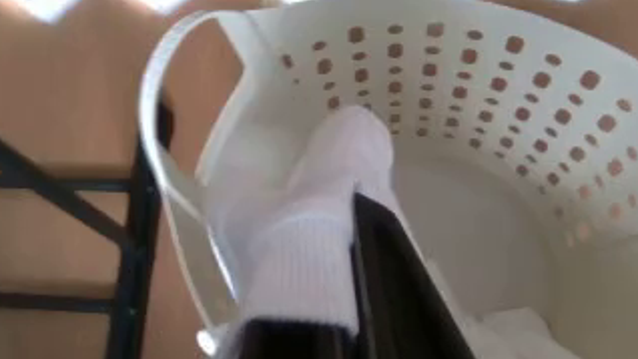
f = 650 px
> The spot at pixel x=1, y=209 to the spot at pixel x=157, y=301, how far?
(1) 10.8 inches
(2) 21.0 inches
(1) 10.8 inches
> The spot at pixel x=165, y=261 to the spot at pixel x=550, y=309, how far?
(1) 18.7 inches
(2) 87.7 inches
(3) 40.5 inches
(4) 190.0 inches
(1) 18.7 inches
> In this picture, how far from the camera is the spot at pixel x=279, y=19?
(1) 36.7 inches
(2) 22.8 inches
(2) 22.8 inches
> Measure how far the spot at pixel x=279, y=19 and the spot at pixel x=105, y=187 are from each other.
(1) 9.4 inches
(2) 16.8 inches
(2) 16.8 inches
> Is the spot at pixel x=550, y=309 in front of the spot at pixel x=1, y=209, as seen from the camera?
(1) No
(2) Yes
(2) Yes
